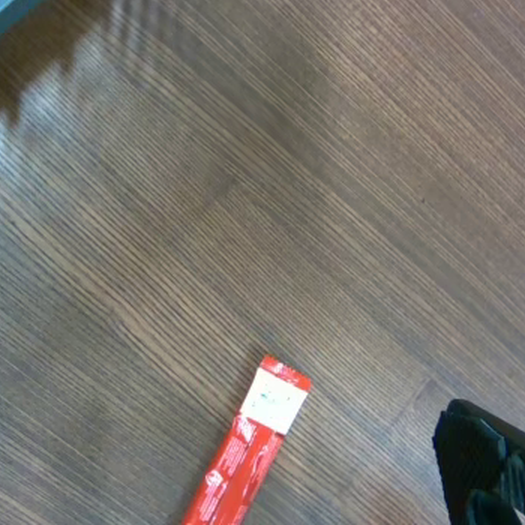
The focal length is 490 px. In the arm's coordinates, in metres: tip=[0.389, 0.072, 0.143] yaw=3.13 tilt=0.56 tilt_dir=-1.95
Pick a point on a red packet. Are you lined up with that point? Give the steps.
Red packet: pixel (278, 392)
Spot straight below the gripper: (127, 340)
Error right in the image: about 0.077 m
Error up in the image: about -0.027 m
Image right, in the arm's axes = (cos(yaw), sin(yaw)) = (cos(3.13), sin(3.13)) = (-1.000, 0.012)
Image up, in the arm's axes = (-sin(yaw), cos(yaw)) = (-0.012, -1.000)
Move = error right * image right + error up * image up = 0.077 * (-1.000, 0.012) + (-0.027) * (-0.012, -1.000) = (-0.077, 0.028) m
Goal = tip + move = (0.389, 0.072) + (-0.077, 0.028) = (0.312, 0.100) m
Length of the move = sqrt((-0.077)^2 + 0.028^2) = 0.082 m
Lined up (within 0.02 m)? 0.082 >= 0.02, so no
